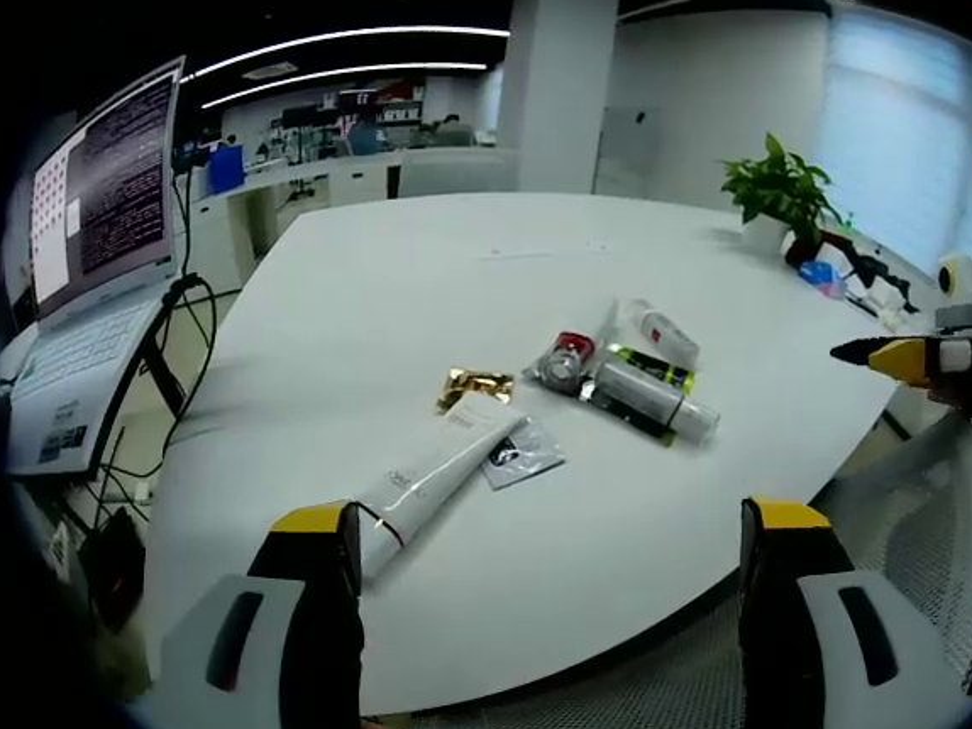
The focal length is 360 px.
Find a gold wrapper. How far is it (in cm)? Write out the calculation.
Pixel: (495, 384)
Edge pixels: (442, 389), (512, 389)
Apparent size = 512 - 442 = 70 px
True size ≈ 6.7 cm
Distance = focal length · true size / apparent size = 360 · 6.7 / 70 = 34.5 cm
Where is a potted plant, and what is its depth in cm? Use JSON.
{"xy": [778, 191], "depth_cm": 76.0}
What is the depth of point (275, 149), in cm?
350.6
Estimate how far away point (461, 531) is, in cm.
21.8
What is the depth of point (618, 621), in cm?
17.2
